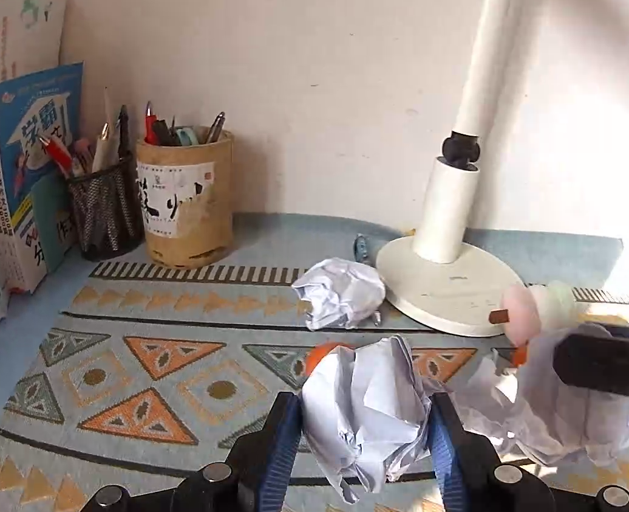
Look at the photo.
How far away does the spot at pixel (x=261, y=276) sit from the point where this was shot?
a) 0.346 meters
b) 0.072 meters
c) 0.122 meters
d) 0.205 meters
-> a
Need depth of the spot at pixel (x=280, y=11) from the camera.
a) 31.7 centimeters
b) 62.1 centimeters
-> a
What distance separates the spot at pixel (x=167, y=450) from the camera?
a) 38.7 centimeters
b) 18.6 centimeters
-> b
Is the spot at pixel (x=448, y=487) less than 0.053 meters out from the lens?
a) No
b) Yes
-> a
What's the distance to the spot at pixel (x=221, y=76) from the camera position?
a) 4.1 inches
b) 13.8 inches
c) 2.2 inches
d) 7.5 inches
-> b
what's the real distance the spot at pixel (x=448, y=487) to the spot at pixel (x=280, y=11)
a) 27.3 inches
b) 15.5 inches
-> b
